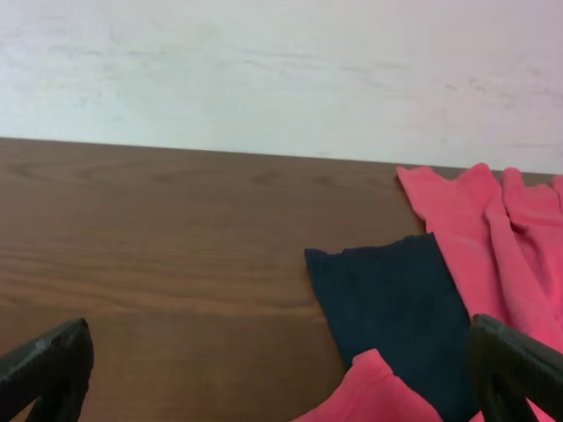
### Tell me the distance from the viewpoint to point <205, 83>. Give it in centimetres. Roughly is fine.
55

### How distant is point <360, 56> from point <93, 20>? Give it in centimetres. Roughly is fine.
37

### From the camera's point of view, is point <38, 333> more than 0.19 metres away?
Yes.

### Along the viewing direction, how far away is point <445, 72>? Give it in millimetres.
552

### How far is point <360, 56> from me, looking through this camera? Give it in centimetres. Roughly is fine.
54

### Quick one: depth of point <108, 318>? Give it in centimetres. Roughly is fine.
30

